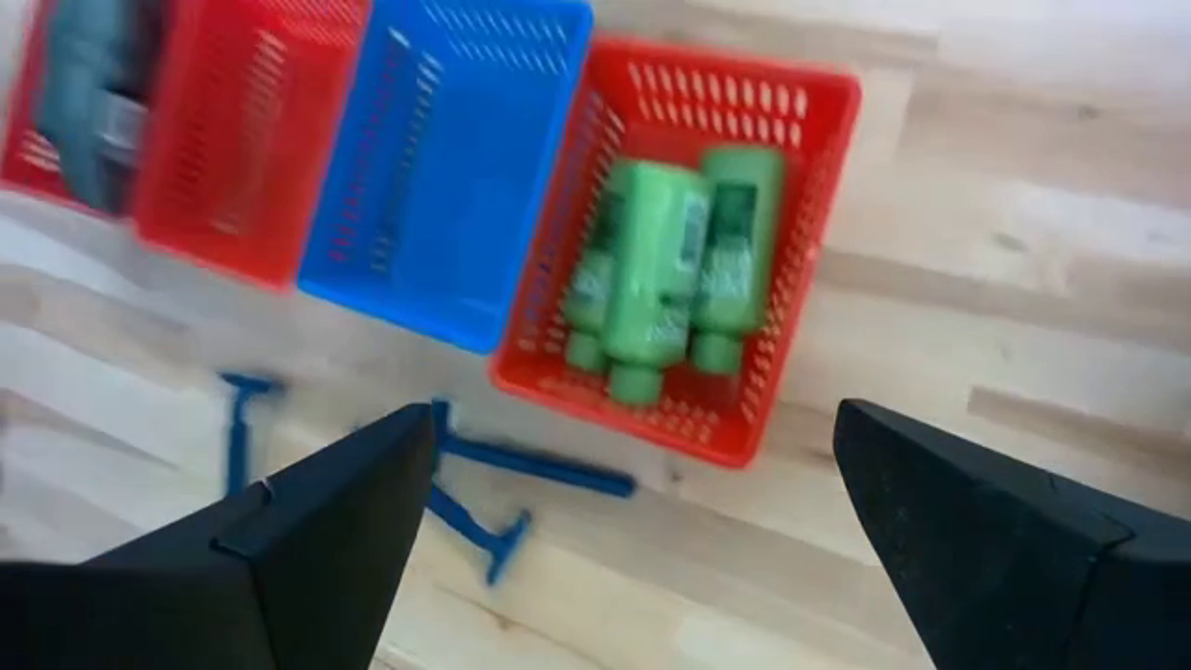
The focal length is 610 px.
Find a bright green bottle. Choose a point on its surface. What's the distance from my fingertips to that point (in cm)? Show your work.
Where the fingertips would meet: pixel (653, 437), depth ~ 10.9 cm
Bright green bottle: pixel (585, 308), depth ~ 27.6 cm
Ahead = object depth - fingertip depth = 27.6 - 10.9 = 16.7 cm
Right of the fingertips ~ -1.5 cm
Down from the fingertips ~ -3.0 cm
Straight-line distance = sqrt(ahead**2 + right**2 + down**2) = sqrt(16.7**2 + (-1.5)**2 + (-3.0)**2) = 17.0 cm
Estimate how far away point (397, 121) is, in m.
0.307
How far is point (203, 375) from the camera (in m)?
0.373
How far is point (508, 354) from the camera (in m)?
0.259
